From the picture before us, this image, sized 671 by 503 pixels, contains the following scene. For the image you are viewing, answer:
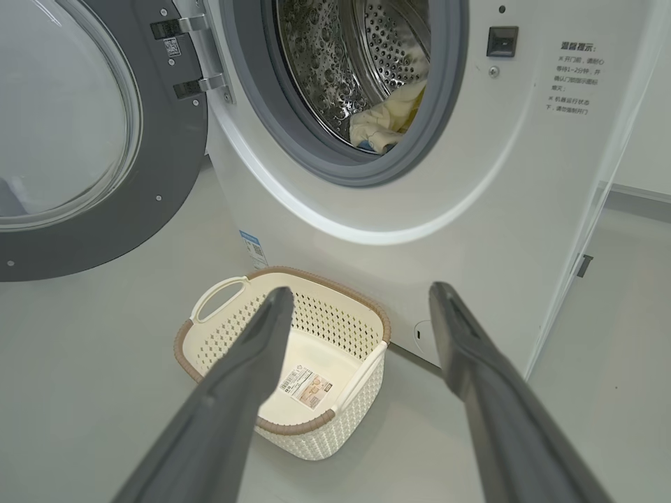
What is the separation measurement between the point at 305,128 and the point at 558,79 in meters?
0.347

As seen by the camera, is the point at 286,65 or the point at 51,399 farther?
the point at 51,399

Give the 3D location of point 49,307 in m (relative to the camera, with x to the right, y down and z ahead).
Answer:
(-0.675, 0.131, 0.853)

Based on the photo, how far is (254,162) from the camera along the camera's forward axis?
0.557 metres

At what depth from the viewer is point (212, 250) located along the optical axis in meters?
0.938

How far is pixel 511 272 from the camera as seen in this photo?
33.9 centimetres

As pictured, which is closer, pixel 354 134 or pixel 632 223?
pixel 354 134

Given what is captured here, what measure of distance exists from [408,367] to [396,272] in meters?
0.196

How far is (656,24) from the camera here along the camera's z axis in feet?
0.608

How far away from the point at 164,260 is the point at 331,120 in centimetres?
62.7

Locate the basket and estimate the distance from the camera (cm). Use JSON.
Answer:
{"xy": [216, 329], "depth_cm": 56.3}

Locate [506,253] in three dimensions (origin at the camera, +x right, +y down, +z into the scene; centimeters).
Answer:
(16.9, 0.2, 33.2)

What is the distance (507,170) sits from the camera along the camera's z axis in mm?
285

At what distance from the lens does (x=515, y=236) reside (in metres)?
0.314

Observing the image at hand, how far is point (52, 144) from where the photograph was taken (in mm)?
417

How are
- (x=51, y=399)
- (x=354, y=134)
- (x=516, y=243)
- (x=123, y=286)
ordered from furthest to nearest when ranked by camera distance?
(x=123, y=286)
(x=51, y=399)
(x=354, y=134)
(x=516, y=243)

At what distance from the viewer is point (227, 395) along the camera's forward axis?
70mm

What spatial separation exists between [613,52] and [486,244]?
7.34 inches

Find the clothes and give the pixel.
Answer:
[384,119]
